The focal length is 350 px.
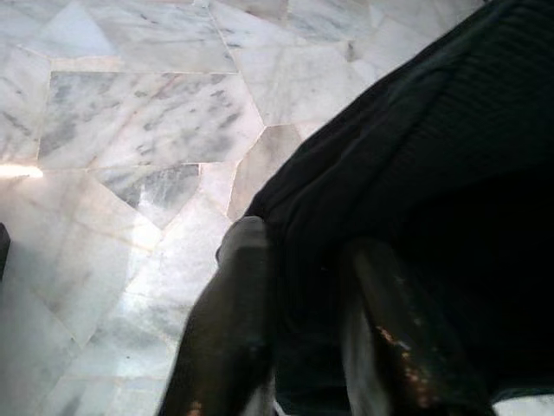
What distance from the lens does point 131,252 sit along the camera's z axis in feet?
2.370

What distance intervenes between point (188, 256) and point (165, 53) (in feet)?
1.939

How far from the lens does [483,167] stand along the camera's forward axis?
64 mm

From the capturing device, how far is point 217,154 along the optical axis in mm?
860

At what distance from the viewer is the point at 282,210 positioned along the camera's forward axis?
0.306ft

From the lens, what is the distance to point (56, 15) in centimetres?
94.6

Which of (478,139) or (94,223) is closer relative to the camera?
(478,139)

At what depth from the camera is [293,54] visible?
3.486 ft

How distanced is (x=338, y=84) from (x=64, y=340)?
93.1cm

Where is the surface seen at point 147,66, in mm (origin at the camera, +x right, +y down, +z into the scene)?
(-356, -383, 935)

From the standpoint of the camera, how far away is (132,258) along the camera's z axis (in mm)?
718

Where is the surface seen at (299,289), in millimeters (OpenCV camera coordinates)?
(5, 19, 84)

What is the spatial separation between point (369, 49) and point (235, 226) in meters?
1.211

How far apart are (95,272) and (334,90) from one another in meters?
0.785

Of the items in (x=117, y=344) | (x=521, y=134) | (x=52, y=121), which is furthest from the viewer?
(x=52, y=121)

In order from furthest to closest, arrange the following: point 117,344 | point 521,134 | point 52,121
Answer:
point 52,121, point 117,344, point 521,134

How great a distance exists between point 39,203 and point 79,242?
4.95 inches

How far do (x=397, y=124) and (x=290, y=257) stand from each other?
0.038 m

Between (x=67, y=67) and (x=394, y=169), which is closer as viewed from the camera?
(x=394, y=169)

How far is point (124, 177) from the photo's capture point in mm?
789

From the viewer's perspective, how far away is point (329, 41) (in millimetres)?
1123

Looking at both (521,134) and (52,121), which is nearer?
(521,134)

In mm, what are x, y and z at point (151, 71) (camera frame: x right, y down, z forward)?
(-344, -367, 929)
